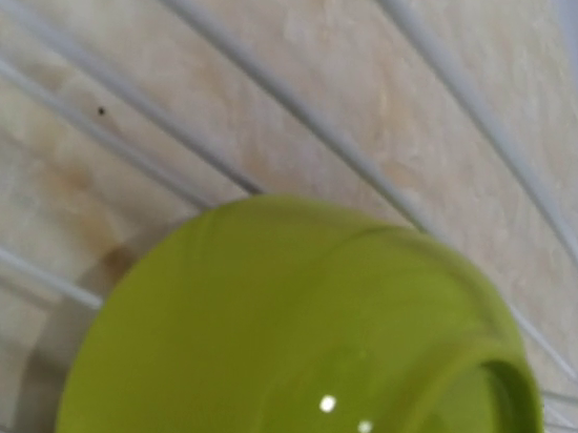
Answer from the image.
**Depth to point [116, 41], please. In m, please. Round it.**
0.13 meters, roughly.

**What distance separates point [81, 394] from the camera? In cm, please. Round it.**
I'd estimate 9 centimeters.

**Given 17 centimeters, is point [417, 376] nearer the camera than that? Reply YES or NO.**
YES

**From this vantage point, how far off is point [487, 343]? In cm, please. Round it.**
9 centimeters.

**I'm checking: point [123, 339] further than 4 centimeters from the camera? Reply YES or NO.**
YES

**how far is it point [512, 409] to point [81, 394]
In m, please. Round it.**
approx 0.09 meters

